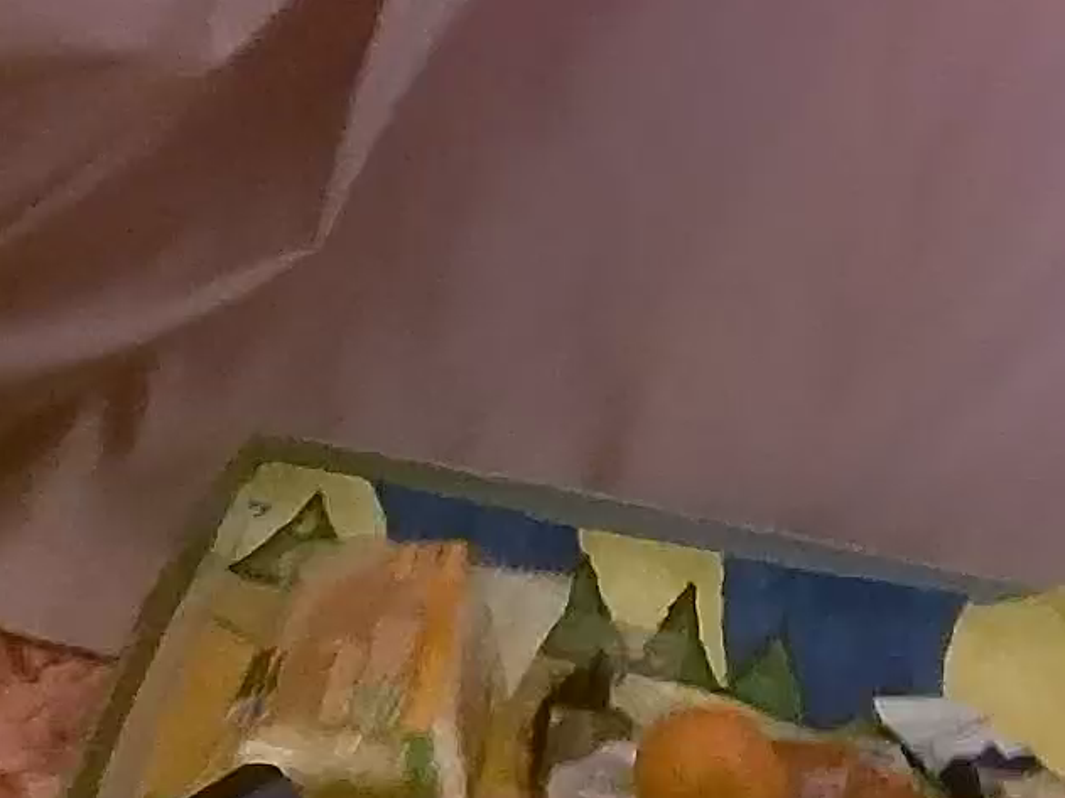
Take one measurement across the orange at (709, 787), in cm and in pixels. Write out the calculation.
True size ≈ 3.5 cm
Edges: (635, 787), (789, 787)
Apparent size = 789 - 635 = 154 px
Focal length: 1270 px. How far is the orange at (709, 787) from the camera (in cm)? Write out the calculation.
Distance from the camera = focal length · true size / apparent size = 1270 · 3.5 / 154 = 28.9 cm
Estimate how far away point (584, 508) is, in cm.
46.2
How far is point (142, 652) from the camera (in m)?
0.289
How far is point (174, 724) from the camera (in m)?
0.283
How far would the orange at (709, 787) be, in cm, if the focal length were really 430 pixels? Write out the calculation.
Distance from the camera = focal length · true size / apparent size = 430 · 3.5 / 154 = 9.8 cm
